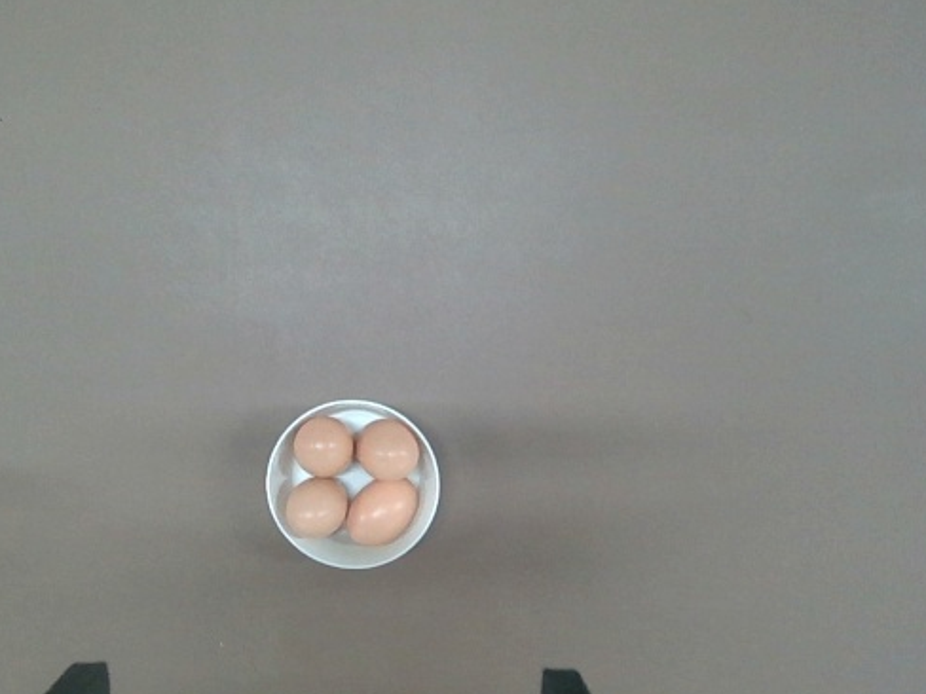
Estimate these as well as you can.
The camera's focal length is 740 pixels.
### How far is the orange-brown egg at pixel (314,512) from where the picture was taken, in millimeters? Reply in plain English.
The orange-brown egg at pixel (314,512) is at a depth of 497 mm.

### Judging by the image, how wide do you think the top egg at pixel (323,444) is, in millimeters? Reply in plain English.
From the image, the width of the top egg at pixel (323,444) is estimated at 41 mm.

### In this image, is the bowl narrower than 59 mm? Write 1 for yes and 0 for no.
0

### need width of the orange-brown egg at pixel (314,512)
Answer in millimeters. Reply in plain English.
The orange-brown egg at pixel (314,512) has a width of 41 mm.

